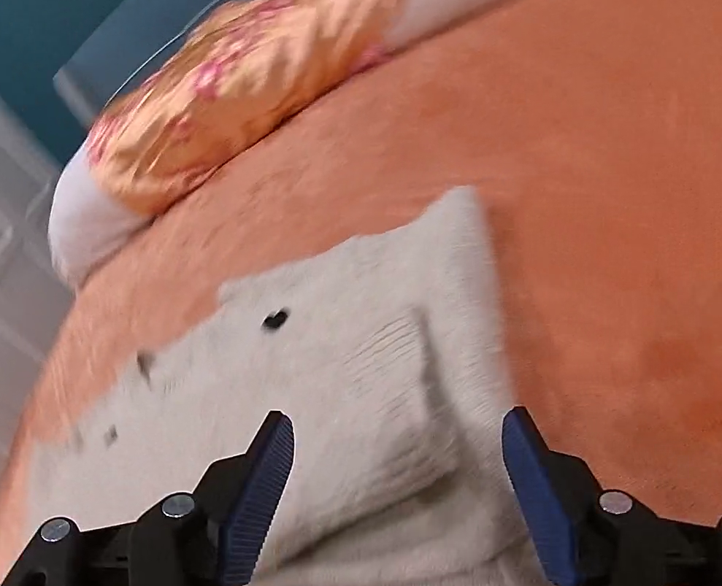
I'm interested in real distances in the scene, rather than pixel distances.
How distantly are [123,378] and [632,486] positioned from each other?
431 mm

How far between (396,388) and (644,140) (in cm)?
19.6

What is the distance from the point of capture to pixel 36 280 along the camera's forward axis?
1433mm

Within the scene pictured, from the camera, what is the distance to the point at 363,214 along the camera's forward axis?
33.8 cm

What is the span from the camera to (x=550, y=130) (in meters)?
0.27

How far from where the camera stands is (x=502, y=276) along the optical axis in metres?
0.21

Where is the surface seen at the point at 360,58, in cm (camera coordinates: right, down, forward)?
(-0.7, -36.1, 62.7)

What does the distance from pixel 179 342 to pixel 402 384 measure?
0.26 metres

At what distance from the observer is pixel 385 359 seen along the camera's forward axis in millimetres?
209

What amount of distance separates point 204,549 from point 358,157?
1.294ft

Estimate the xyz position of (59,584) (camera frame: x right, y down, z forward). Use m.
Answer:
(-0.052, 0.047, 0.050)

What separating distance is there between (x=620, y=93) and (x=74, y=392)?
70.7 centimetres

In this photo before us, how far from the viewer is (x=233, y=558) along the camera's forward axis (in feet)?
0.23

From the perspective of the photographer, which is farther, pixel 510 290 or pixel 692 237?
pixel 510 290

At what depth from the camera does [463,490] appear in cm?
14.7

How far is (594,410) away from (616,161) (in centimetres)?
14.8

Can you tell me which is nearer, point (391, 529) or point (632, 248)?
point (391, 529)

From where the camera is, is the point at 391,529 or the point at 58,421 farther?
the point at 58,421

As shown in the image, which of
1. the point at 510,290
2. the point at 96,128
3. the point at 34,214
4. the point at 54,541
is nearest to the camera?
the point at 54,541

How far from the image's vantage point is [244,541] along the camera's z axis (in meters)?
0.08

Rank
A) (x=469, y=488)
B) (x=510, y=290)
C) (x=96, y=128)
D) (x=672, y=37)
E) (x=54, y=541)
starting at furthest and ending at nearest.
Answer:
(x=96, y=128), (x=672, y=37), (x=510, y=290), (x=469, y=488), (x=54, y=541)

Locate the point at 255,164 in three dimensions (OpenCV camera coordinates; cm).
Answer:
(-16.0, -19.1, 64.3)

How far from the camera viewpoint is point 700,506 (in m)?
0.10
